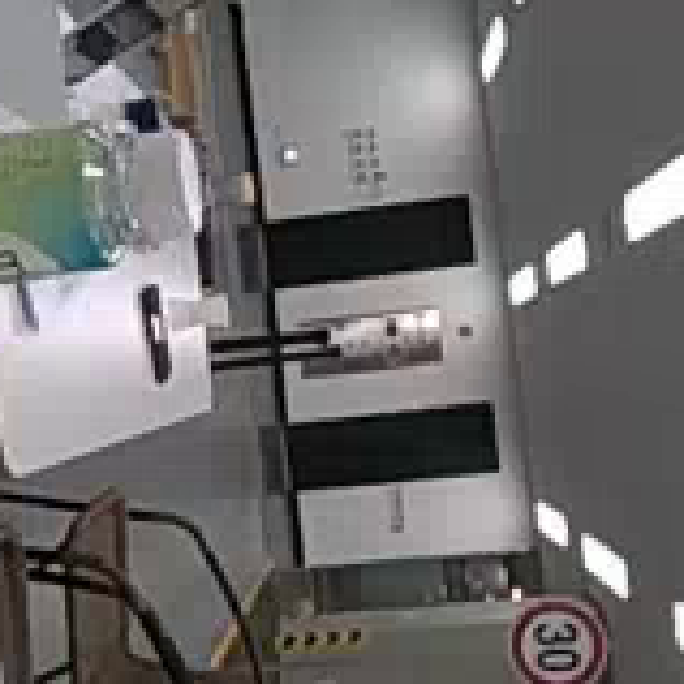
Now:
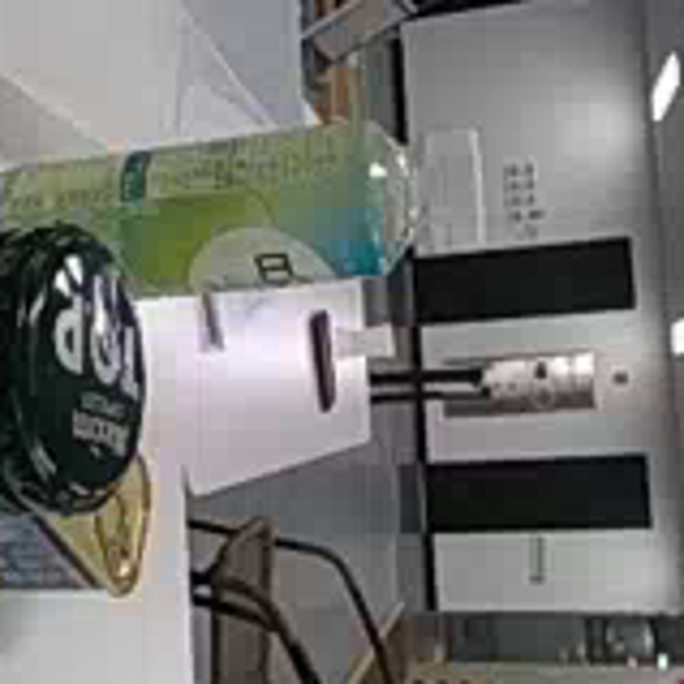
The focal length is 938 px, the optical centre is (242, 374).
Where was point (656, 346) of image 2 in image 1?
[496, 298]
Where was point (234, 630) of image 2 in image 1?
[89, 603]
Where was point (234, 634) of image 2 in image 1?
[89, 608]
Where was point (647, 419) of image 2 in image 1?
[490, 368]
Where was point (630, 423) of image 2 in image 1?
[475, 373]
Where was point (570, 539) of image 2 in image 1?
[426, 488]
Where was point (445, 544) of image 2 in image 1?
[309, 501]
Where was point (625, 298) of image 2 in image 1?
[466, 255]
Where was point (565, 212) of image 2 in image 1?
[407, 174]
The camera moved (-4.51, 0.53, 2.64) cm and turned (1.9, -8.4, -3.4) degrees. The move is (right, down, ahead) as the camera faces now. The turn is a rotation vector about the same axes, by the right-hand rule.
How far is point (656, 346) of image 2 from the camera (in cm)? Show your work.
Match in image 1: (496, 298)
Lens distortion: small
Corrected for the turn = (496, 298) rotated by (-1.9, 8.4, 3.4) degrees = (654, 346)
Disparity in x = 654 - 656 = -2 px, too small to triangulate
Estimated depth: about 1002.5 cm
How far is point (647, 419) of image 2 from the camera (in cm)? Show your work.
Match in image 1: (490, 368)
Lens distortion: small
Corrected for the turn = (490, 368) rotated by (-1.9, 8.4, 3.4) degrees = (643, 419)
Disparity in x = 643 - 647 = -4 px, too small to triangulate
Estimated depth: about 1002.5 cm
